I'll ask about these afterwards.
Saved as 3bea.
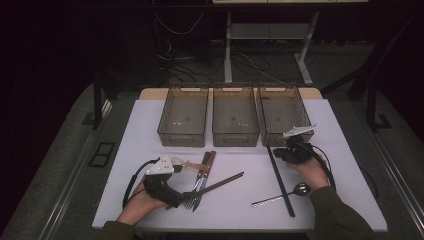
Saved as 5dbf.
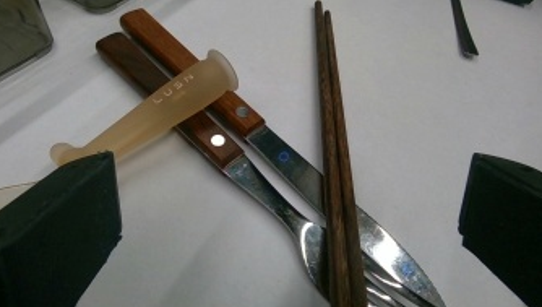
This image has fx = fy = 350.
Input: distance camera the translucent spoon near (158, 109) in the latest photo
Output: about 13.8 cm
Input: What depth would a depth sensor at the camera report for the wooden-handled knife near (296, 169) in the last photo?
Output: about 15.4 cm
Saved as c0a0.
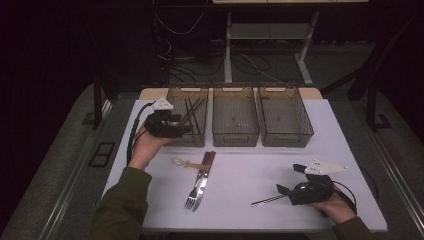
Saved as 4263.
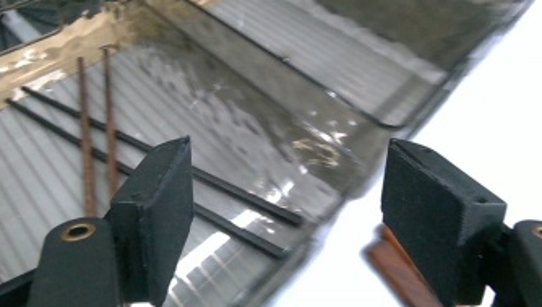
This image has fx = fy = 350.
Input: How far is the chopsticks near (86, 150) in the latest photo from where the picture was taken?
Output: about 23.1 cm
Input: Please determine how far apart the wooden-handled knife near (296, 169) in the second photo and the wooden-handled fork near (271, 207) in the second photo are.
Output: about 2.1 cm
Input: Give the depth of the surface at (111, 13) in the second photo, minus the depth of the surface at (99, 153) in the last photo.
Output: -3.7 cm
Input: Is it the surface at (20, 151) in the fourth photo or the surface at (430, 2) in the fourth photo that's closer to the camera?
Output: the surface at (20, 151) in the fourth photo
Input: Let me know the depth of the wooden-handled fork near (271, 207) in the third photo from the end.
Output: about 14.3 cm
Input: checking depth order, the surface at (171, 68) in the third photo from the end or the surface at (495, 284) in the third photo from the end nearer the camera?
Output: the surface at (495, 284) in the third photo from the end
